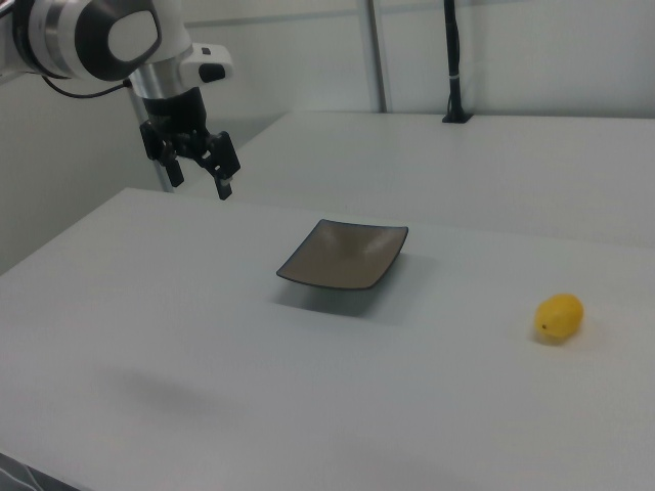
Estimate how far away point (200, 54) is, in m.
0.783
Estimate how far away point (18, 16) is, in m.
0.676
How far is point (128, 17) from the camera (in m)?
0.664
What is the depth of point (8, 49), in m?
0.689
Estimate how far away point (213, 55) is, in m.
0.788
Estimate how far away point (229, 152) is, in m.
0.844
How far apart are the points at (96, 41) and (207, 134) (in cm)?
21.8
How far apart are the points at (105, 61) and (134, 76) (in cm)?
10.7
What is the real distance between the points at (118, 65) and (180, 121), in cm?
14.4
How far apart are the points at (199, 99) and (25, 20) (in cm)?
22.2
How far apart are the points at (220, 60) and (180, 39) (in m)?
0.054
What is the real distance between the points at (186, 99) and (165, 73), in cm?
4.9
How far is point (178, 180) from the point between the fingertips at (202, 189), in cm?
4.4
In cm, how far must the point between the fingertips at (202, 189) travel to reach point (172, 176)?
4.9
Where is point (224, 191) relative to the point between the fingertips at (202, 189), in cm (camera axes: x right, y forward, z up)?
3.9, -3.7, -0.6
